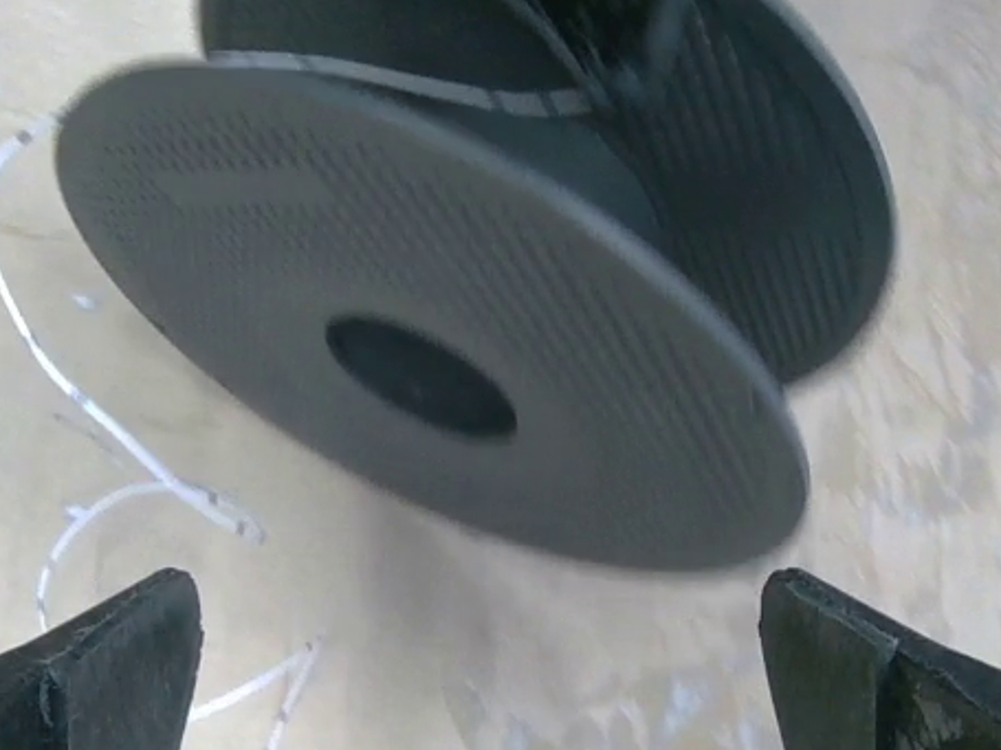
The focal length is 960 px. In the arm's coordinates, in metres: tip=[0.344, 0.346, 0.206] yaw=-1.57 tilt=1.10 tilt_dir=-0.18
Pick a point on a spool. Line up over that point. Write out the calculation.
Spool: pixel (509, 276)
Going straight down, the gripper lands at: (301, 626)
Error right in the picture ≈ 0.008 m
Error up in the picture ≈ 0.056 m
Picture right, in the arm's axes = (cos(yaw), sin(yaw)) = (cos(-1.57), sin(-1.57)) = (0.001, -1.000)
Picture up, in the arm's axes = (-sin(yaw), cos(yaw)) = (1.000, 0.001)
Move = error right × picture right + error up × picture up = 0.008 × (0.001, -1.000) + 0.056 × (1.000, 0.001) = (0.056, -0.008) m
Goal = tip + move = (0.344, 0.346) + (0.056, -0.008) = (0.400, 0.338) m
Length of the move = √(0.056² + (-0.008)²) = 0.057 m
Lined up before the move (within 0.02 m)? 0.057 ≥ 0.02, so no
